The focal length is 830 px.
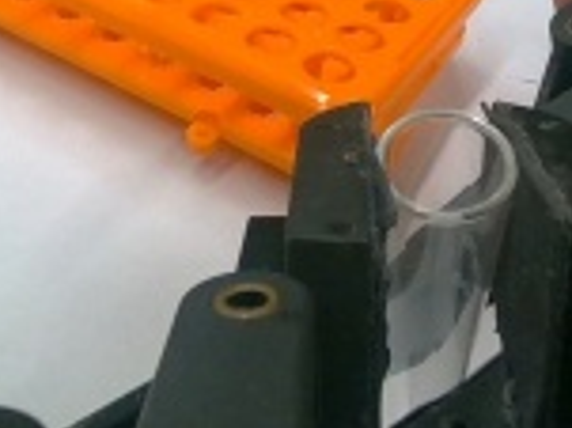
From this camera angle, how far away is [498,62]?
0.36 m

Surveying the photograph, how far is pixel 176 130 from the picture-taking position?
312 mm

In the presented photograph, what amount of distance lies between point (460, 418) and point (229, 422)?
4.6cm

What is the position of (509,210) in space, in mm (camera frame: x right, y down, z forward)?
(26, 0, 92)

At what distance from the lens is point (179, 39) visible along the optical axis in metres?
0.28

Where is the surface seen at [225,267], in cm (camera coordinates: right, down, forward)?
(-1.9, 1.7, 27.2)

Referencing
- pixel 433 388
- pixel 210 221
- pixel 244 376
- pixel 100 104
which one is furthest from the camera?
pixel 100 104

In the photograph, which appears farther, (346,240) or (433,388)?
(433,388)

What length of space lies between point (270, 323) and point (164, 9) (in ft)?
0.75

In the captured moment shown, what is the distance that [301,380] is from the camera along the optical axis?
0.216ft

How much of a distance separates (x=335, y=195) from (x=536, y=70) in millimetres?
304

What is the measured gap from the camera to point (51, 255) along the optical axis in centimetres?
26.7

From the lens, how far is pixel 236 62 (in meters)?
0.27

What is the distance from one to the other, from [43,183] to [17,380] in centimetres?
7.6

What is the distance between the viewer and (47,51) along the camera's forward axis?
320mm

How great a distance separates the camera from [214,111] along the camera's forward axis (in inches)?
11.38

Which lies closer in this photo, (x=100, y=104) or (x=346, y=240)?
(x=346, y=240)

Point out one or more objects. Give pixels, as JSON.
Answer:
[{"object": "clear test tube", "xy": [448, 221]}]
